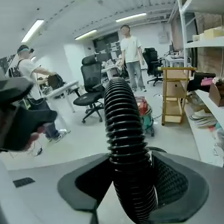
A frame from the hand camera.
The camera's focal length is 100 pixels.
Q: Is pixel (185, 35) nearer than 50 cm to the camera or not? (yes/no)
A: No.
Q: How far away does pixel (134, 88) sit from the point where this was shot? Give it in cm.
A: Approx. 277.3 cm.
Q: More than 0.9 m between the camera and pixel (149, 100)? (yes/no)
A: Yes.
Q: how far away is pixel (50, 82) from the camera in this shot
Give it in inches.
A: Approx. 66.2 in.
